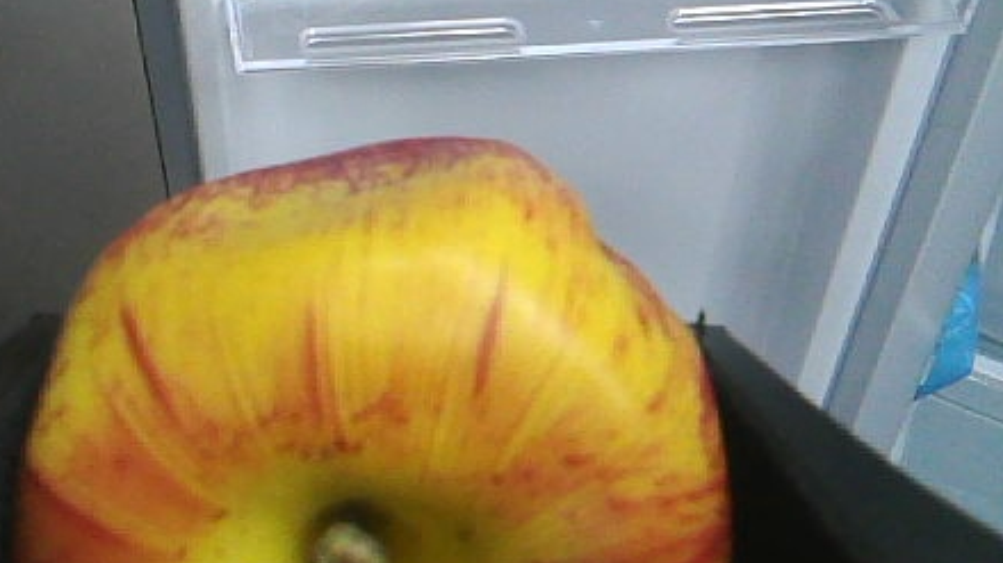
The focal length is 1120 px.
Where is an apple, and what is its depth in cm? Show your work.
Pixel: (372, 441)
Opposite edges: (35, 420), (716, 420)
Span in pixels = 716 - 35 = 681 px
True span ~ 5.6 cm
Distance = focal length * true span / span in pixels = 1120 * 5.6 / 681 = 9.2 cm
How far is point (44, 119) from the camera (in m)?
2.266
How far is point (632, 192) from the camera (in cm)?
59.6
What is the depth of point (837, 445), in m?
0.091
